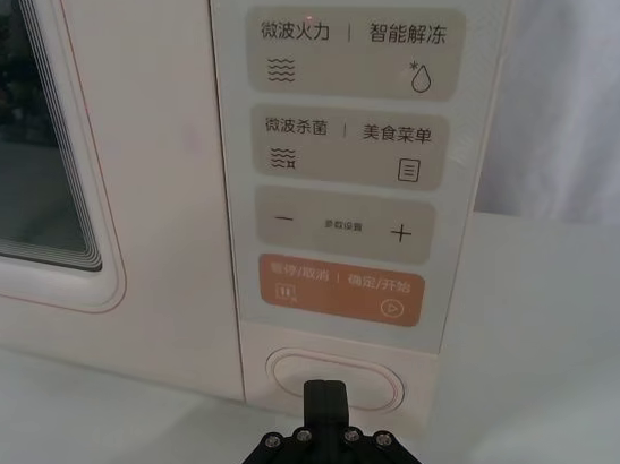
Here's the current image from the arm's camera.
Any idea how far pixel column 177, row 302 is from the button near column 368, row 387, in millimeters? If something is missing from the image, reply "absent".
86
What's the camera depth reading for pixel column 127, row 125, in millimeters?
150
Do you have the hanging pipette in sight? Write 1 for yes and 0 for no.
0
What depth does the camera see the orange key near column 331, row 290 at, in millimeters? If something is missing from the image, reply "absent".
160
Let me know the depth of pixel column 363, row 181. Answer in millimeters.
137
